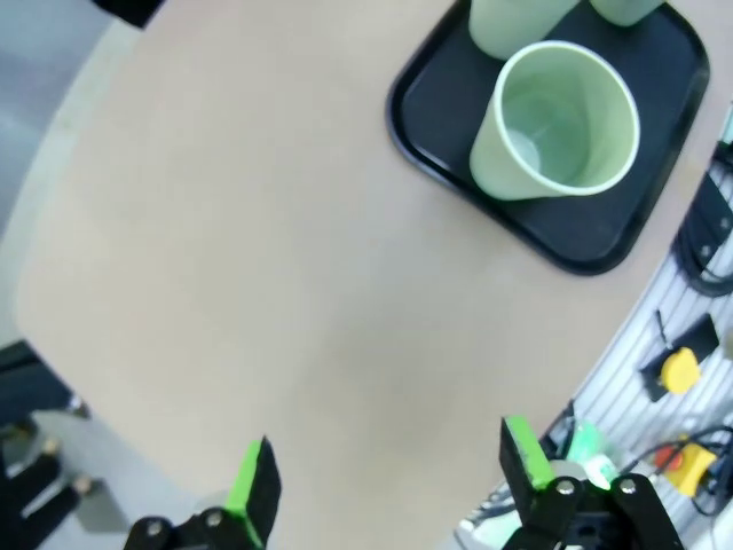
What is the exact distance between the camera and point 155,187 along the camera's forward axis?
14.87 inches

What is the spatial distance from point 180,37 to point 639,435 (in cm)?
79.0

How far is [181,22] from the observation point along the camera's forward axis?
355 mm

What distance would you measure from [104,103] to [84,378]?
32.3 centimetres

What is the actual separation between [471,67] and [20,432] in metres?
2.302

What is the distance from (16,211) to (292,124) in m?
1.776

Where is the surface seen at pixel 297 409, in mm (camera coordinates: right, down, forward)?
(-67, 125, 392)

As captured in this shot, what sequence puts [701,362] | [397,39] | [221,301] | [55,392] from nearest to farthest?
1. [397,39]
2. [221,301]
3. [701,362]
4. [55,392]

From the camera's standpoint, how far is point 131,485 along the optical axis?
1452 millimetres

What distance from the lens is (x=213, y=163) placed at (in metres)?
0.370

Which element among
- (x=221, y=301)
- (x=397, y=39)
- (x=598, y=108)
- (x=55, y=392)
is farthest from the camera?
(x=55, y=392)

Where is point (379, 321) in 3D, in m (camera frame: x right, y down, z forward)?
(0.012, 0.036, 0.375)

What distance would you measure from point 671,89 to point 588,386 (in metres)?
0.393

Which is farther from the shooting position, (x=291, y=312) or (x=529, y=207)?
(x=291, y=312)

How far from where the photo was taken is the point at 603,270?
0.337m

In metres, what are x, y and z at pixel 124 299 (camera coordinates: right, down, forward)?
(-0.259, 0.019, 0.396)

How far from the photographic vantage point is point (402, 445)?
0.387m

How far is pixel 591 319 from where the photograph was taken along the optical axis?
0.355 metres

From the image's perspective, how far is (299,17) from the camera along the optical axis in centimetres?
34.6

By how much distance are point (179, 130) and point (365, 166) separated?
19.3cm

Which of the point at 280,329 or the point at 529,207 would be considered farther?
the point at 280,329

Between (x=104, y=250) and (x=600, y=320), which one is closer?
(x=600, y=320)

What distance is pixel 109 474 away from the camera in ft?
4.790
